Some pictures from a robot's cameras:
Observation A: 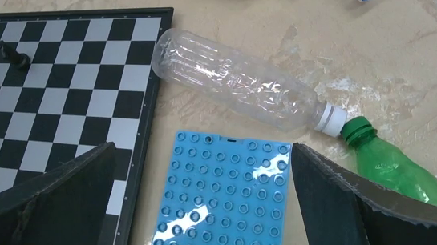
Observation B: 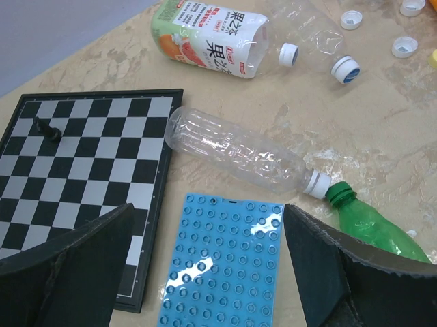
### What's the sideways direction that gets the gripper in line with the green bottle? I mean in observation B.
Right

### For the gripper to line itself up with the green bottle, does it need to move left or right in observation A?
Right

